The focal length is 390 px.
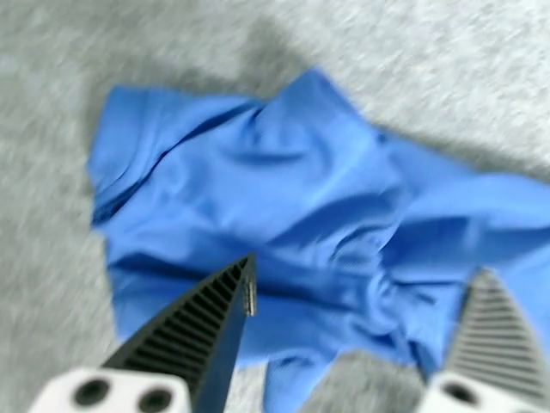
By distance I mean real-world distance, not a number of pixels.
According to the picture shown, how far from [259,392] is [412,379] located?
0.096 meters

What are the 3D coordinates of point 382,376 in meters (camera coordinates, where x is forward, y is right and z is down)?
(0.243, 0.068, 0.105)

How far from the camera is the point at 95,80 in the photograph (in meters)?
0.203

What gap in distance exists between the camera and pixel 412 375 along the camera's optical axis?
244 mm

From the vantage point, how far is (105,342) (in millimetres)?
233

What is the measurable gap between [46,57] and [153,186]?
89 millimetres

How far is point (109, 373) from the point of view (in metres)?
0.074

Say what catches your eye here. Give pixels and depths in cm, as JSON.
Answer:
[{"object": "creased shirt", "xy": [284, 197], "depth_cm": 19.7}]

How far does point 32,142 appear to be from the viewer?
0.209m

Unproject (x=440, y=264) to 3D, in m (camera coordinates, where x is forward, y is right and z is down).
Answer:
(0.205, 0.087, 0.030)

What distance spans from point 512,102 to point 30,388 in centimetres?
32.7

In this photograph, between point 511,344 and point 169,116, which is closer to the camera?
point 511,344

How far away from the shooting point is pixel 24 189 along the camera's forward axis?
213mm

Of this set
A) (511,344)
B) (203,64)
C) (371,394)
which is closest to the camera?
(511,344)

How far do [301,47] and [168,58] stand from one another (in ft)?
0.226

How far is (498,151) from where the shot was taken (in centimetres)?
21.7

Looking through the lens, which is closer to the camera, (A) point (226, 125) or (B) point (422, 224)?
(A) point (226, 125)

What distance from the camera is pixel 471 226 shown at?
0.210m
